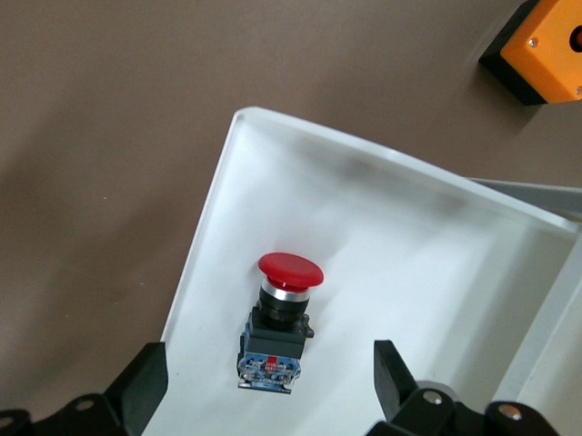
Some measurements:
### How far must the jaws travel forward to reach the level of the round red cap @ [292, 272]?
Roughly 4.3cm

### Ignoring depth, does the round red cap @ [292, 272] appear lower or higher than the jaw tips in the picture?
Higher

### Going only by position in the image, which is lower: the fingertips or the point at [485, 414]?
The point at [485, 414]

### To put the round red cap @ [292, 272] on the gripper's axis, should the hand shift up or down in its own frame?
Up

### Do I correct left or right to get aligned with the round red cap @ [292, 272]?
Right

